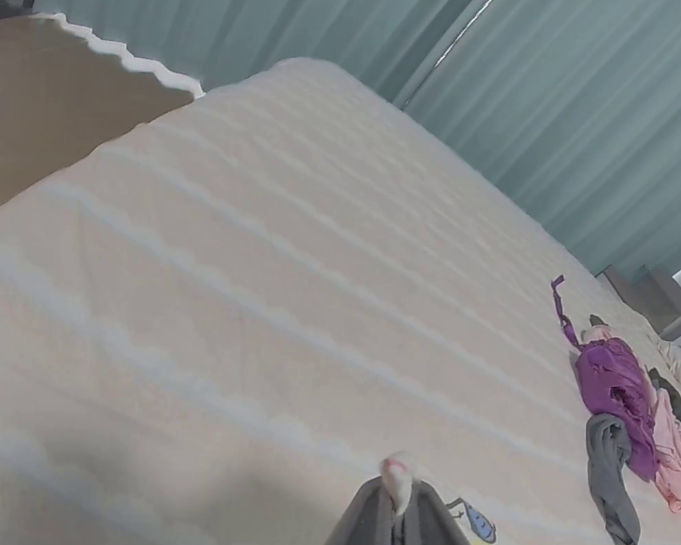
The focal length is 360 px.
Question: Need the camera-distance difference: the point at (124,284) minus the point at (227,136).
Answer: -184 mm

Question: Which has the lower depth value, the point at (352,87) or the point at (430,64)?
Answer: the point at (352,87)

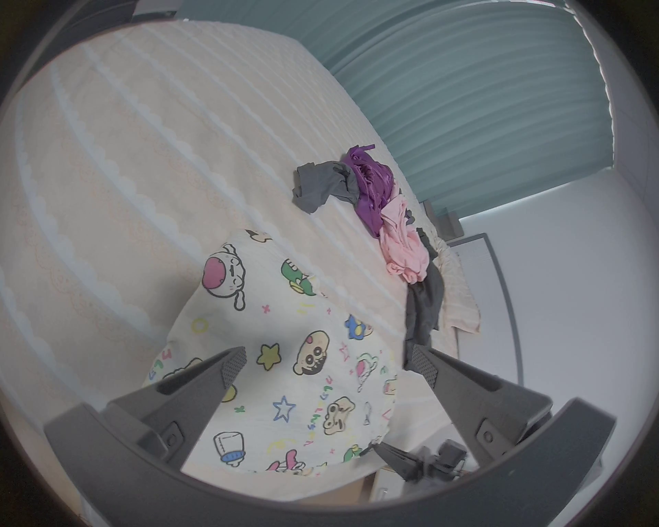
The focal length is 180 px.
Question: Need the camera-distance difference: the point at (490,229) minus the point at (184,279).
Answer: 1162 mm

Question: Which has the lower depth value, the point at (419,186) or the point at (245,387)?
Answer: the point at (245,387)

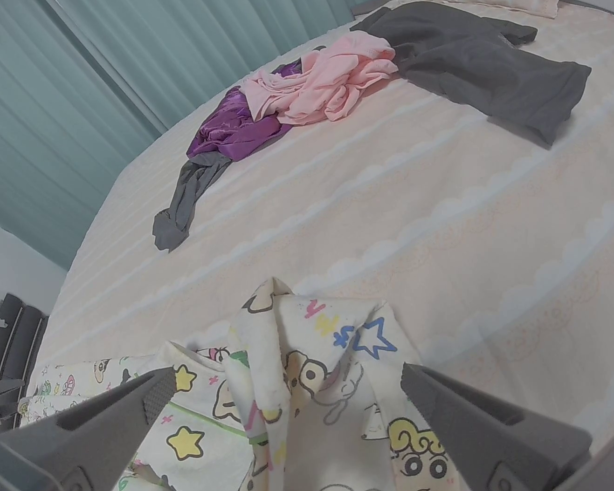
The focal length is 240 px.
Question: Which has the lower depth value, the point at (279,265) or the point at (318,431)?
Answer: the point at (318,431)

